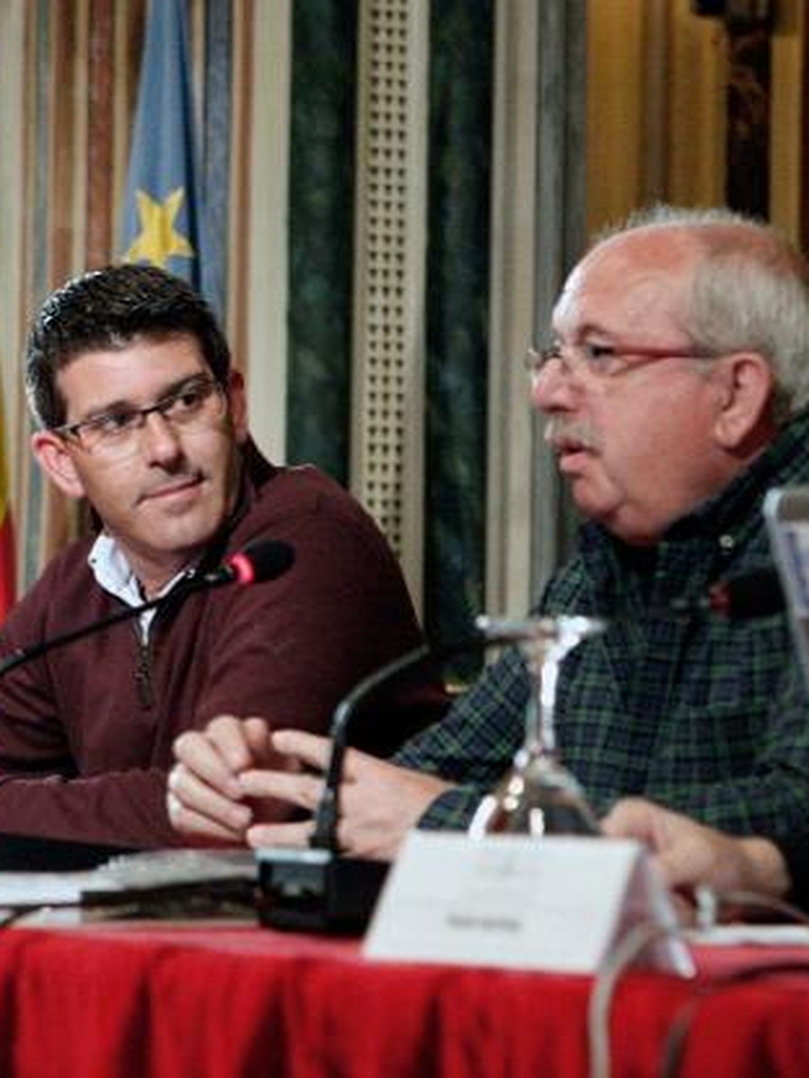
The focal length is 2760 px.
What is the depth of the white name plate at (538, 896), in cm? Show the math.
Edge pixels: (377, 904), (677, 918)
Physical span ≈ 19.7 cm
Span in the image = √((677 - 377)² + (918 - 904)²) = 300 px
Depth = focal length · physical span / span in the image = 2760 · 19.7 / 300 = 181.2 cm
